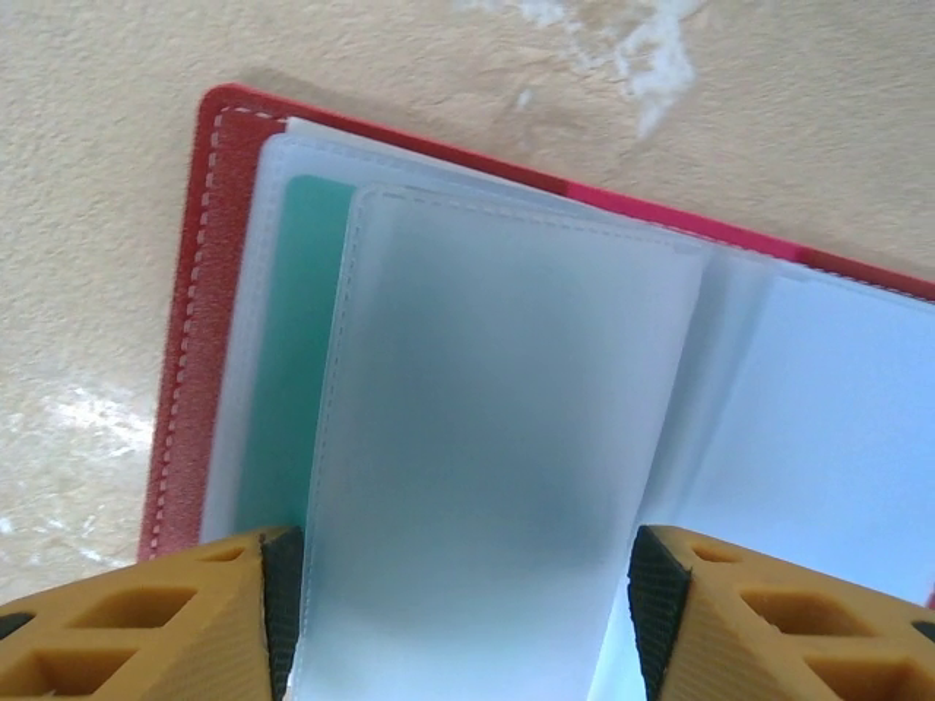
<question>lateral/vertical alignment correction for the holder at [183, 336]</question>
<answer>4.9 centimetres left / 3.0 centimetres up</answer>
<question>What distance lies between the teal card at [287, 352] and the tips of the gripper?</question>
<answer>roughly 4.4 centimetres</answer>
<question>With 0.8 centimetres more along my pointing direction, would I still be short of the holder at [183, 336]? Return a boolean.</question>
<answer>true</answer>
